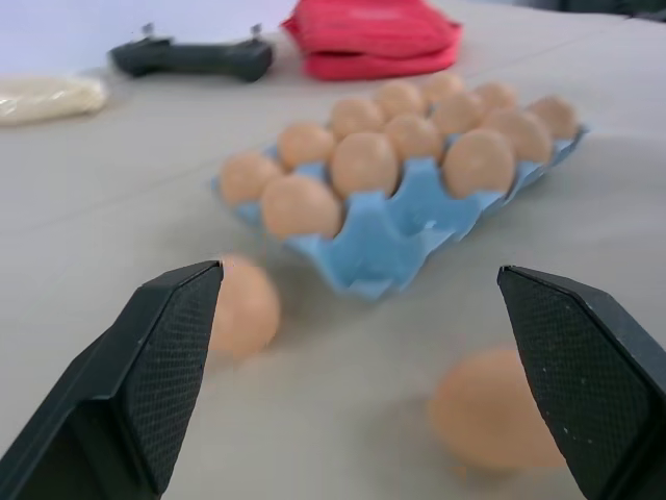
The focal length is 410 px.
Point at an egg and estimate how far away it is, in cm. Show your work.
Position in the image: (246, 322)
Endpoints: (241, 358), (254, 263)
Size in pixels = sqrt((254 - 241)^2 + (358 - 263)^2) = 96 px
Actual size: about 4.0 cm
Depth = focal length * actual size / size in pixels = 410 * 4.0 / 96 = 17.1 cm
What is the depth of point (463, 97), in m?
0.278
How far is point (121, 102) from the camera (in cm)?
46.6
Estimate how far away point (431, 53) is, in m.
0.483
